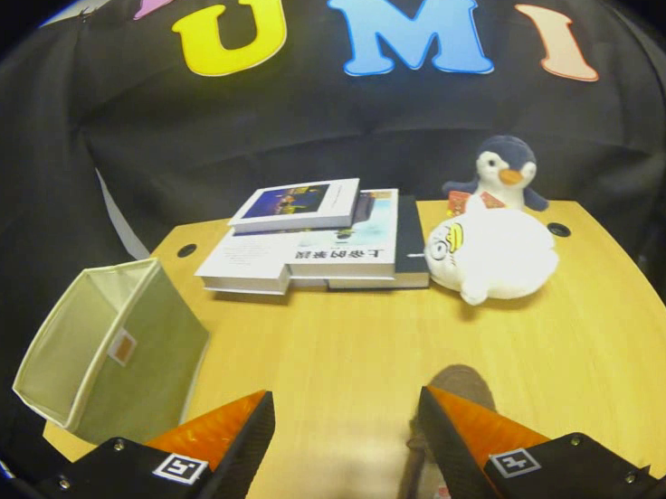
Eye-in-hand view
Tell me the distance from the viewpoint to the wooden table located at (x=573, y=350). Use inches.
~11.0 in
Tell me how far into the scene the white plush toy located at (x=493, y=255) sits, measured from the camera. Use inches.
~13.9 in
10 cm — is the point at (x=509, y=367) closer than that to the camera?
no
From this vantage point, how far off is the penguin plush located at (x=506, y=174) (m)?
~0.395 m
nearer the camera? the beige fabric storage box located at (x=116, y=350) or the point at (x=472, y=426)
the point at (x=472, y=426)
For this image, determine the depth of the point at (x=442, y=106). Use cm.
~58.6 cm
